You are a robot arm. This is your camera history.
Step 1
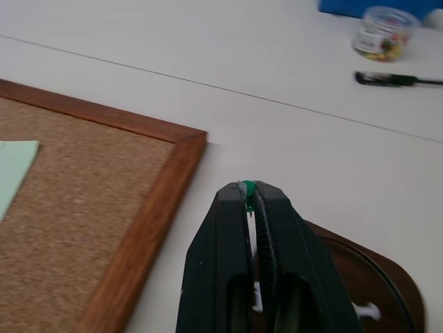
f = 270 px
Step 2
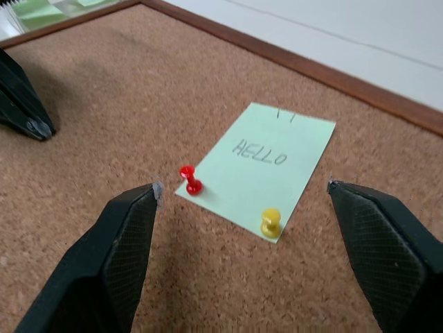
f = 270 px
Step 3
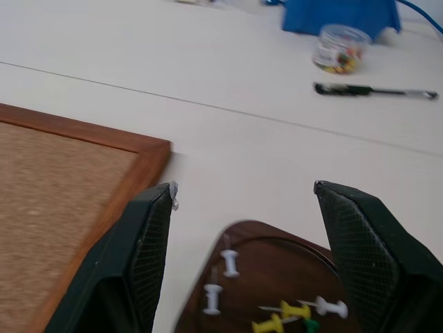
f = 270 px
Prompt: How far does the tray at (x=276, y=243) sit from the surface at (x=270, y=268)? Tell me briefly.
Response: Looks like 1.6cm.

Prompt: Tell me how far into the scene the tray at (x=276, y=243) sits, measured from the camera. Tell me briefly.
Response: Somewhere near 16.0cm.

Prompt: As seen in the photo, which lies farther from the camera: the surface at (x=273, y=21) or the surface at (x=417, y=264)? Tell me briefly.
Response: the surface at (x=273, y=21)

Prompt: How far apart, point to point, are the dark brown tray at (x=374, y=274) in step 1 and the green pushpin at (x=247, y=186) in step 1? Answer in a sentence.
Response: It comes to 10.4cm.

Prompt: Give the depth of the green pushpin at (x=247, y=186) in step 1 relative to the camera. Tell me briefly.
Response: Estimated at 9.7cm.

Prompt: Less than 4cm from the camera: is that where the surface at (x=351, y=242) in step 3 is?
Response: nope

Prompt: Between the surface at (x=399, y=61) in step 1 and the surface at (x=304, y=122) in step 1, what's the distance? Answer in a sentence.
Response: It's about 20.1cm.

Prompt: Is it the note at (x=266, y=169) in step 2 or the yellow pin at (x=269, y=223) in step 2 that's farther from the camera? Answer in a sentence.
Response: That would be the note.

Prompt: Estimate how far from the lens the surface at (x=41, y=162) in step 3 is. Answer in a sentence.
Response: I'd say 18.6cm.

